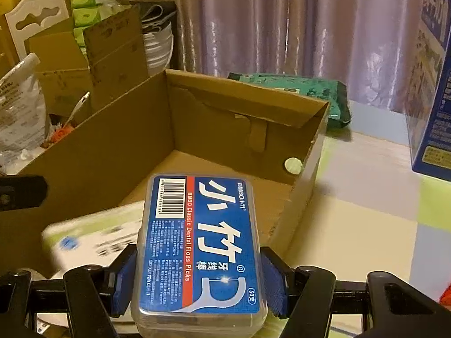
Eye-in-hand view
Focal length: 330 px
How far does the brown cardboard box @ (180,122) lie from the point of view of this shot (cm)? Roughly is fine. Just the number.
42
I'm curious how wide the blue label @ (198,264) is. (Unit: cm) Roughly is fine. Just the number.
4
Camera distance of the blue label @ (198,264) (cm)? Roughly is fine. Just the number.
12
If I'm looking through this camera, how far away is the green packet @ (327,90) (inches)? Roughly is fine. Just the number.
19
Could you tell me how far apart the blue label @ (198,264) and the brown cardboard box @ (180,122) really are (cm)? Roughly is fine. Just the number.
32
